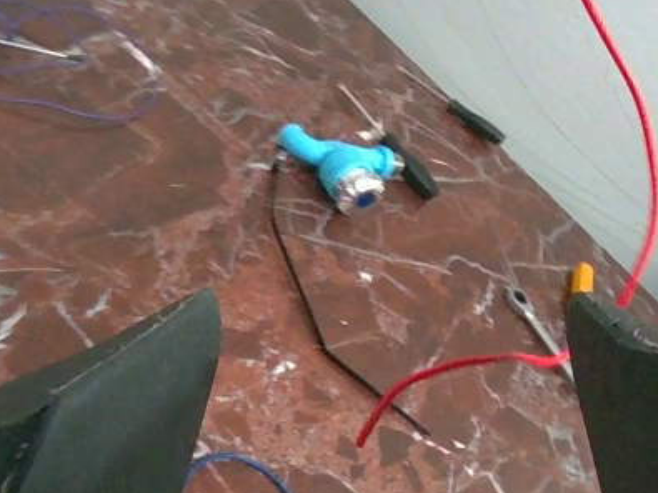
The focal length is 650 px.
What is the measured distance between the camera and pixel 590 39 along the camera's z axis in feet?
2.294

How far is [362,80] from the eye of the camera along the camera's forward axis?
2.150 ft

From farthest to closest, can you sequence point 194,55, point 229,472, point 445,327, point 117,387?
1. point 194,55
2. point 445,327
3. point 229,472
4. point 117,387

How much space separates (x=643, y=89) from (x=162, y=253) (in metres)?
0.567

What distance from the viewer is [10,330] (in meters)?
0.306

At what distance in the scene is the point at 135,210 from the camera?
39.0cm

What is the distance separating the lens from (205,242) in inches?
15.84

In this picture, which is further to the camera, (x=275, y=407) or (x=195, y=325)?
(x=275, y=407)

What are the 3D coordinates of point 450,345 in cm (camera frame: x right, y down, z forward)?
(8.6, 7.0, 45.7)

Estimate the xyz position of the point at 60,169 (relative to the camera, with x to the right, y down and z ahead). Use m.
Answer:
(-0.150, -0.044, 0.382)

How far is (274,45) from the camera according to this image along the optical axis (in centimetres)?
60.5

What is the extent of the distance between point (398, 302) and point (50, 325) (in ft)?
0.746

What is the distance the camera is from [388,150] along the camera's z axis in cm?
53.6

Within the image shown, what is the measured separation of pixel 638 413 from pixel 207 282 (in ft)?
0.996

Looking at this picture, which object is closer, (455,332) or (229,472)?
(229,472)

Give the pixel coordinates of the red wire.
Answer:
(653,169)

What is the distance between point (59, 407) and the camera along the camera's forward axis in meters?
0.087

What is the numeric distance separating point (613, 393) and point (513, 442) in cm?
33.3
